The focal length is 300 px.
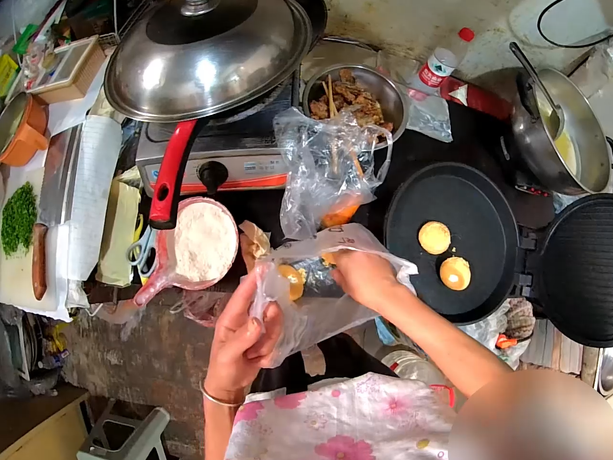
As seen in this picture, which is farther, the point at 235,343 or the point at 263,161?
the point at 263,161

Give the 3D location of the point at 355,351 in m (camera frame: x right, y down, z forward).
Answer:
(0.101, 0.268, 0.604)

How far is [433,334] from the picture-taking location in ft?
1.066

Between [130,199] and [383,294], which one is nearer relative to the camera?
[383,294]

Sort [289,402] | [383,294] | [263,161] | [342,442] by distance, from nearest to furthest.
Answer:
[342,442] → [289,402] → [383,294] → [263,161]

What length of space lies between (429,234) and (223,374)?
422mm

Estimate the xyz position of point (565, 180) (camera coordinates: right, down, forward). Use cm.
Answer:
(53.6, -12.5, 44.0)

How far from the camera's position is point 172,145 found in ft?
1.026

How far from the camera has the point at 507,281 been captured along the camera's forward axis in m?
0.527

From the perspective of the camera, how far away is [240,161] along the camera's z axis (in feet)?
1.592

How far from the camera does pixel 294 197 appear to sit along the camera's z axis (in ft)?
1.376

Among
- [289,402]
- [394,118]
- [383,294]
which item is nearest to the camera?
[289,402]

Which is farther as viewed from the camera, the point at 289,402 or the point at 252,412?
the point at 289,402

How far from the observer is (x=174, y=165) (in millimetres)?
299

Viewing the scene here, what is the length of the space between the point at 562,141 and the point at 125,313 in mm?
1693

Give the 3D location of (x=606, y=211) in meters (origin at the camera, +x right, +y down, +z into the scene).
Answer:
(0.592, -0.061, 0.360)

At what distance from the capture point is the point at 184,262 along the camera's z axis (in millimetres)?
509

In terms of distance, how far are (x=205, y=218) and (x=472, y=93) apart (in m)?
0.751

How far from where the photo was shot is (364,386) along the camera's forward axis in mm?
320

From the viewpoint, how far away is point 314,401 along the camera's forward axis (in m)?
0.307

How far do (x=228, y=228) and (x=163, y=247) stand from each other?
13.2cm

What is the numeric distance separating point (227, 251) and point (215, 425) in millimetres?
296

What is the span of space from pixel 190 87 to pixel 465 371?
524 millimetres
